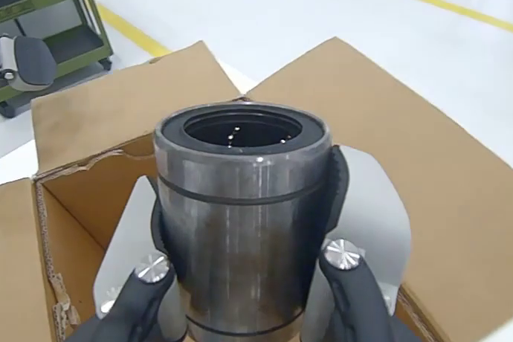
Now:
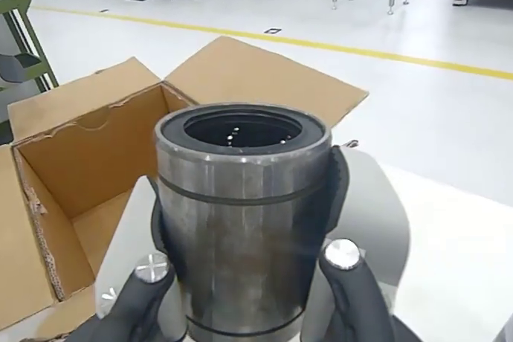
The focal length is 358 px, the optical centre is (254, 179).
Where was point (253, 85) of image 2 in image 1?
[385, 155]
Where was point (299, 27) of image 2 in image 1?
out of view
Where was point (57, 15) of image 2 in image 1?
out of view
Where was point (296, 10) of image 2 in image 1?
out of view
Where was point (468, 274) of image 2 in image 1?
out of view
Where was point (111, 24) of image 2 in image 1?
out of view
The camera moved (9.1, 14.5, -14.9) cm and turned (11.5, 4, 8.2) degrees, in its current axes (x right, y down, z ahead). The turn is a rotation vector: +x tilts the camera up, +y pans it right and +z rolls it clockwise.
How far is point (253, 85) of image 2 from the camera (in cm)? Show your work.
Match in image 1: (385, 155)
Lens distortion: small
Without the rotation = (385, 155) rotated by (-11.5, -4, -8.2) degrees = (358, 210)
Parallax in y = 210 − 85 = 125 px
Pixels from centre = 210 − 179 = 31 px
Depth = (focal length × move down − pixels from centre × move ahead) ÷ parallax = (358 × 14.5 − 31 × (-14.9)) ÷ 125 = (5191 − (-461.9)) ÷ 125 = 5652.9 ÷ 125 = 45.2 cm
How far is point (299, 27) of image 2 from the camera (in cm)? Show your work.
Match in image 1: out of view, so can't triangulate
Depth by eye ≈ 299.1 cm
